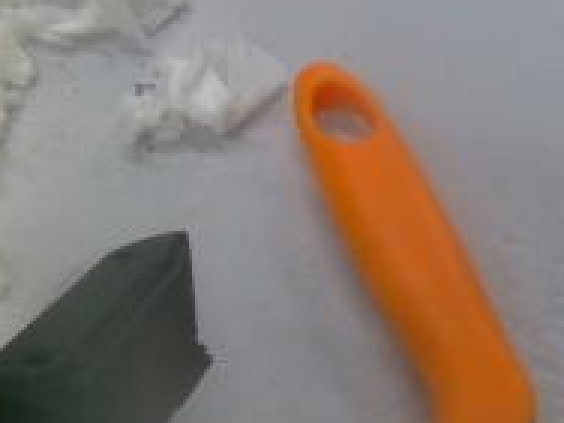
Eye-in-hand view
[INFO] distance from camera to the orange brush handle near (424, 316): 5 in
[INFO] dist point (142, 286) to the orange brush handle near (424, 316): 3 in
[INFO] excess range of point (469, 22) relative to point (145, 190): 1 in
[INFO] farther of point (478, 364) and point (235, 31): point (235, 31)
[INFO] point (409, 169) distance from viewpoint: 6 in
